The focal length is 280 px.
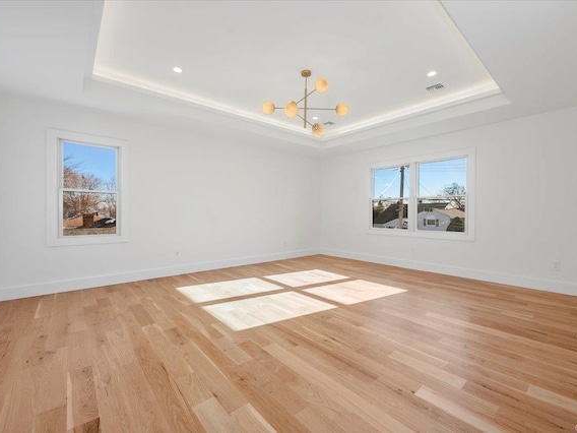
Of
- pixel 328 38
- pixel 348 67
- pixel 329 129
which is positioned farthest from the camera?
pixel 329 129

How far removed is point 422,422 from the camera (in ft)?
4.99

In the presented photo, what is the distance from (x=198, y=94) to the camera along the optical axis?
4.30 metres

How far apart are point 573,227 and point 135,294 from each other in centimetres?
631

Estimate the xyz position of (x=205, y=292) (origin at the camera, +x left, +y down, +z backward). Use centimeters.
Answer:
(120, 110, -408)

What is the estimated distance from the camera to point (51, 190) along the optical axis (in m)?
4.09

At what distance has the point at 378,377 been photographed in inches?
76.5

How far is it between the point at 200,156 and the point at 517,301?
5601 millimetres

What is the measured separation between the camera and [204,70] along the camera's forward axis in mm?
3598

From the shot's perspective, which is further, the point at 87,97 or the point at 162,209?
the point at 162,209

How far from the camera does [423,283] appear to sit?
4520mm

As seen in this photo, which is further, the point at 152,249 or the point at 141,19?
the point at 152,249

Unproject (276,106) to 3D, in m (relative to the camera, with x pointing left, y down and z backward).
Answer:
(0.19, -1.86, -4.70)

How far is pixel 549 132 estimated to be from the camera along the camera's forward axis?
160 inches

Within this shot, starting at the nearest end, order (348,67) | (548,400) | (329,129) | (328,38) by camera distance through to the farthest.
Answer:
(548,400) < (328,38) < (348,67) < (329,129)

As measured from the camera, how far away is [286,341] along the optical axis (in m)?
2.53

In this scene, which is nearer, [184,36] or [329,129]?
[184,36]

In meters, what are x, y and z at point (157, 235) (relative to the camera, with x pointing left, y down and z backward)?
(2.31, 0.33, -5.01)

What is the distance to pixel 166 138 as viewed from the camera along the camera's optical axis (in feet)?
16.7

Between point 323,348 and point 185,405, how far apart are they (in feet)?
3.79

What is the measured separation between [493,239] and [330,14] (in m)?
4.32

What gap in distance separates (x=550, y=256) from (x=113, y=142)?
22.9 feet

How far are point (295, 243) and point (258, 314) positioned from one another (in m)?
4.09
